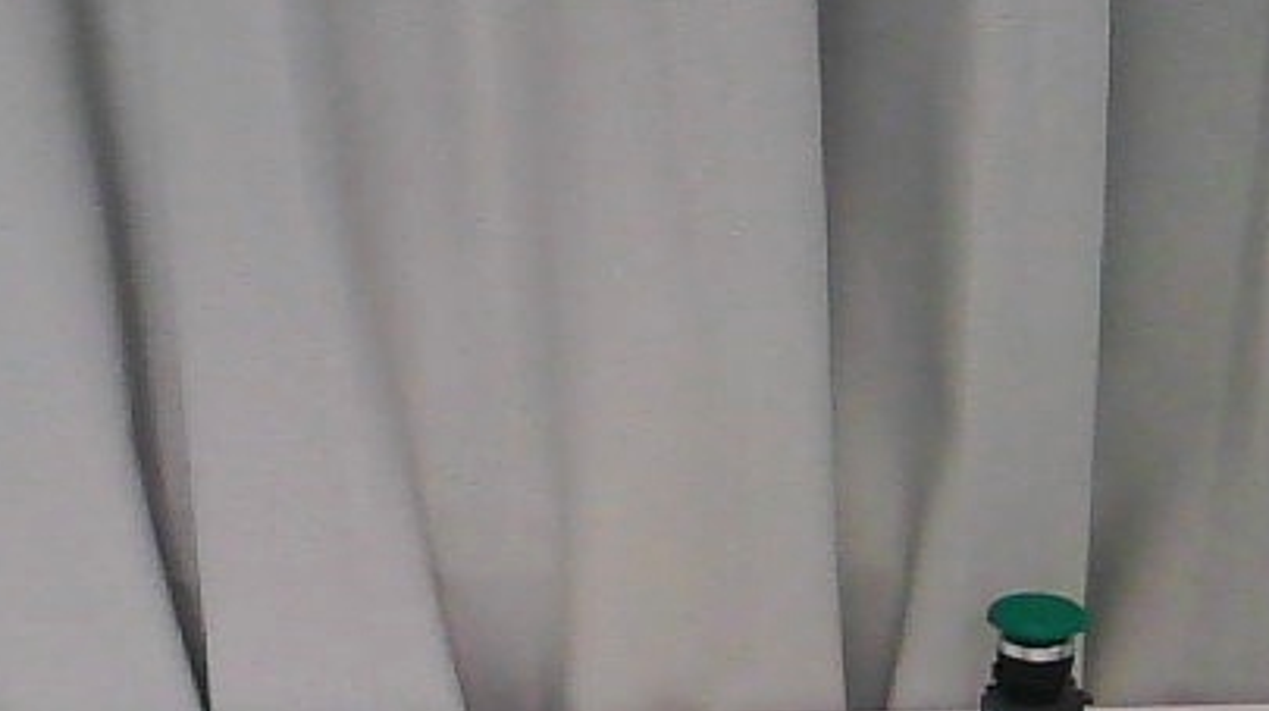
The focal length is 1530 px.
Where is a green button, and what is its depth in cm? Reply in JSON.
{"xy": [1029, 618], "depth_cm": 59.6}
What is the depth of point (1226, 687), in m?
0.688
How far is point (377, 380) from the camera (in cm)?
62.6
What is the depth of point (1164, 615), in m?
0.675
